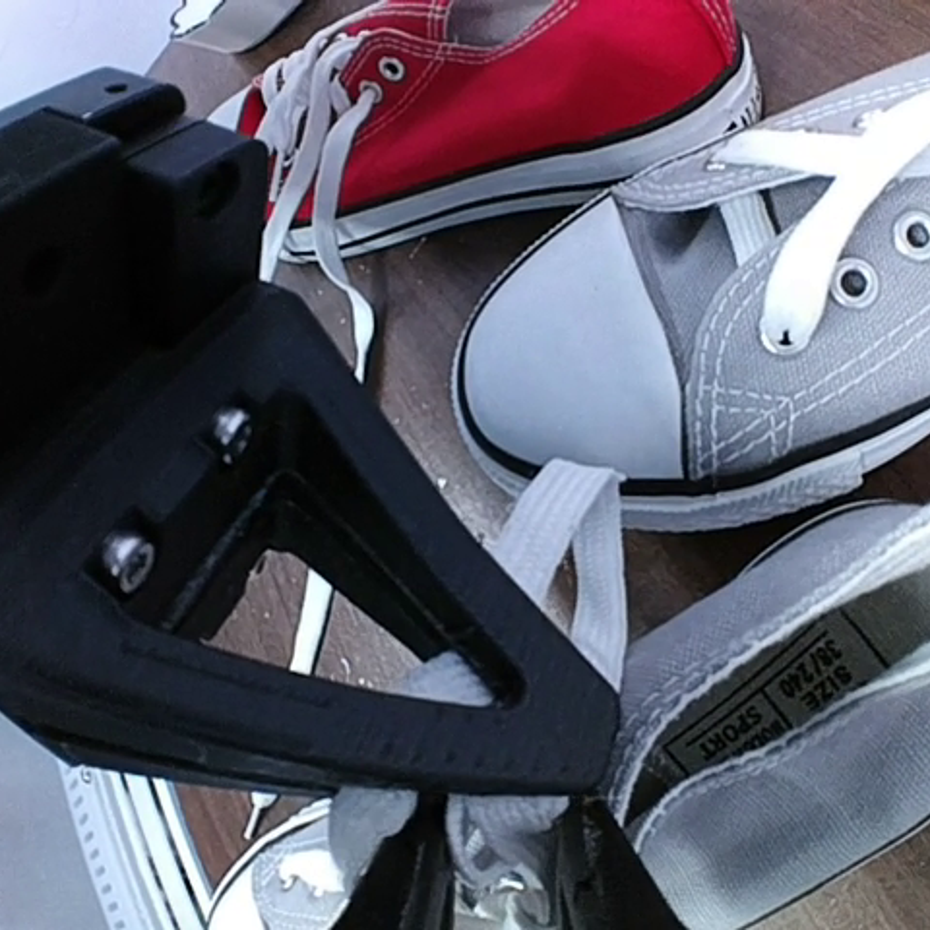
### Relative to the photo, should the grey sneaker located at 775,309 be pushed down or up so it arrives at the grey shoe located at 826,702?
down

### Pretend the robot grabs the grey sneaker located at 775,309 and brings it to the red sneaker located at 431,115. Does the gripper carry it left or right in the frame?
left

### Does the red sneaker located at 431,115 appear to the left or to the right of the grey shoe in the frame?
left

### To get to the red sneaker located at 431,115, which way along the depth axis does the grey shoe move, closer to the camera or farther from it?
farther

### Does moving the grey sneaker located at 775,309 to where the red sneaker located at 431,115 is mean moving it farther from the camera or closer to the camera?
farther

